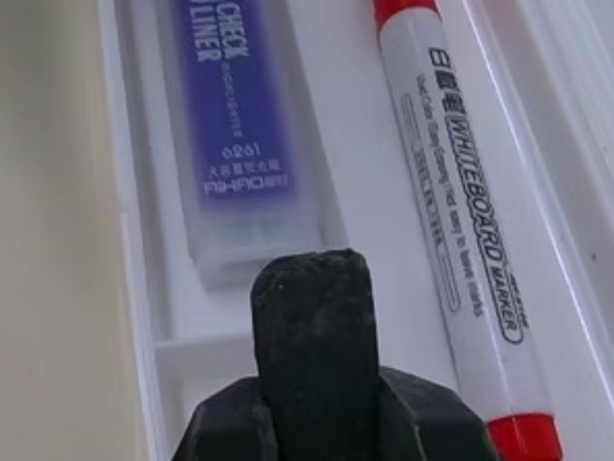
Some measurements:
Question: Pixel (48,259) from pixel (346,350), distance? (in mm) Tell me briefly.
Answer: The actual distance between pixel (48,259) and pixel (346,350) is close to 89 millimeters.

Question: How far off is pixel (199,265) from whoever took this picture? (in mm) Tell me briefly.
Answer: Relative to the camera, pixel (199,265) sits at a depth of 154 millimeters.

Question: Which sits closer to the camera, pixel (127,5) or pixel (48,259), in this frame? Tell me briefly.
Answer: Of the two, pixel (127,5) and pixel (48,259), the one nearest the camera is pixel (48,259).

